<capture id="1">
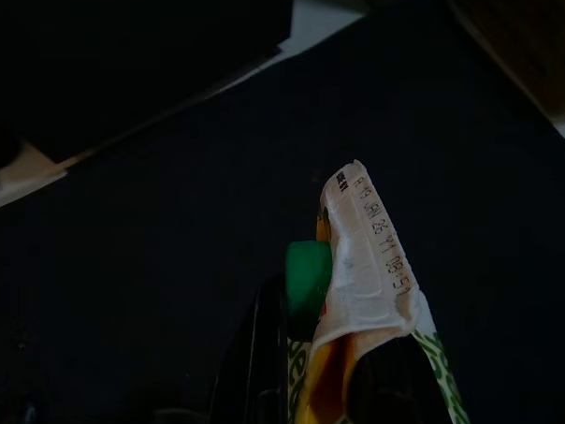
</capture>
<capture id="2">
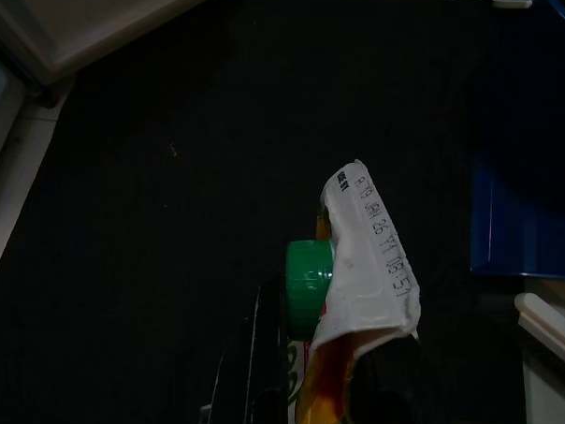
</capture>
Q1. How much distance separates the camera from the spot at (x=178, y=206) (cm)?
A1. 70.0 cm

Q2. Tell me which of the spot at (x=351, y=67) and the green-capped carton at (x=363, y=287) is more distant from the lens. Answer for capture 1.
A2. the spot at (x=351, y=67)

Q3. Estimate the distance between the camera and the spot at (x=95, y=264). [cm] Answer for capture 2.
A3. 67.8 cm

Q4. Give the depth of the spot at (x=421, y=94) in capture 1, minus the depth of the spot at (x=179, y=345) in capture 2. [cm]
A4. 17.9 cm

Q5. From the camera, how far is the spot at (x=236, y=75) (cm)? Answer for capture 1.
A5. 81.0 cm

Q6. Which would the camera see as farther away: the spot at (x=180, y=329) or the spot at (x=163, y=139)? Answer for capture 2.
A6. the spot at (x=163, y=139)

